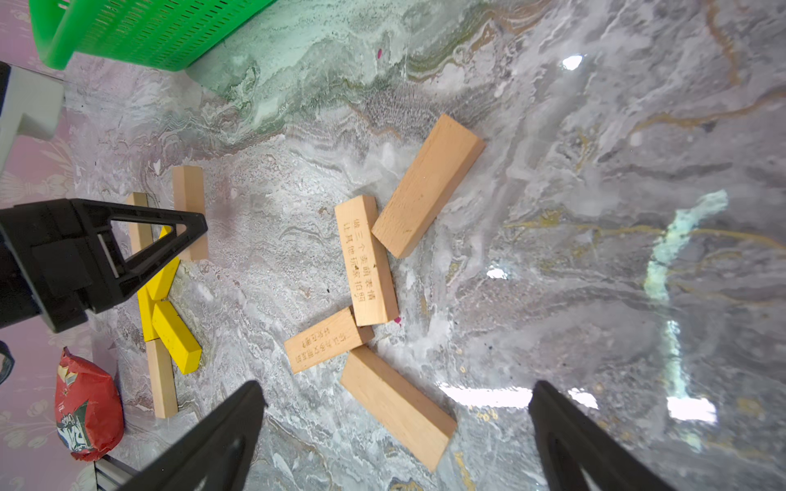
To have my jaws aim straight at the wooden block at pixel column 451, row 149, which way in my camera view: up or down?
Head up to aim at the wooden block at pixel column 451, row 149.
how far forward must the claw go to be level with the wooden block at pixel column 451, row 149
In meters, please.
0.083 metres or so.
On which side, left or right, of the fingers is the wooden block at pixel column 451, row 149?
Hmm, right.
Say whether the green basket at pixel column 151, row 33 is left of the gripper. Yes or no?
yes
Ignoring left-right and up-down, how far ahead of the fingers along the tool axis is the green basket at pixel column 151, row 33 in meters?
0.211 metres in the pointing direction.
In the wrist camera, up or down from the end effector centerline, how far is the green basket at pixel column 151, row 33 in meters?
A correction of 0.129 metres up.
